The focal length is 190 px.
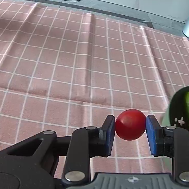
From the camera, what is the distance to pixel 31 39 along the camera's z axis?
0.42m

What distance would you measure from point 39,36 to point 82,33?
4.47 inches

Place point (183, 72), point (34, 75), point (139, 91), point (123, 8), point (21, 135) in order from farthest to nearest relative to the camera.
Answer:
point (123, 8)
point (183, 72)
point (139, 91)
point (34, 75)
point (21, 135)

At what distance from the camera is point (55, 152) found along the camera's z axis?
3.77 inches

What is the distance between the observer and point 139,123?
149 millimetres

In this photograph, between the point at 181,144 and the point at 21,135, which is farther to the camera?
the point at 21,135

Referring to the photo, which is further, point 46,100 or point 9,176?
point 46,100

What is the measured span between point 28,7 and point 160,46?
411mm

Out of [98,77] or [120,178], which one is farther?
[98,77]

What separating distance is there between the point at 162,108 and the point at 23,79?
273 mm

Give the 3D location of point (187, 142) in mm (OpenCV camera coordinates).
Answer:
(43, 24, 82)

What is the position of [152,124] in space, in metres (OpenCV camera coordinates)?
(0.037, 0.020, 0.120)

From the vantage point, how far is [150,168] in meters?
0.28

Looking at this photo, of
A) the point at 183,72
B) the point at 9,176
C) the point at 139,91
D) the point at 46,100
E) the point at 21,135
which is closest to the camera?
the point at 9,176

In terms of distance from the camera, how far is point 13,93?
319 mm

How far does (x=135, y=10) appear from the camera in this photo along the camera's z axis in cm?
161.8

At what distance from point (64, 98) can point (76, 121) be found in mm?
48

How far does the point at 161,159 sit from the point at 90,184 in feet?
0.88

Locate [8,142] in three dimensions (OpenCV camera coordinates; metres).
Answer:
(-0.130, 0.073, 0.264)

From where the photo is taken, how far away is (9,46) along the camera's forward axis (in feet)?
1.28

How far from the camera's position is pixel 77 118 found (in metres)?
0.32

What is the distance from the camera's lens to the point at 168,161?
27.3cm

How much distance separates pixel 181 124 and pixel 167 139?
0.778 ft
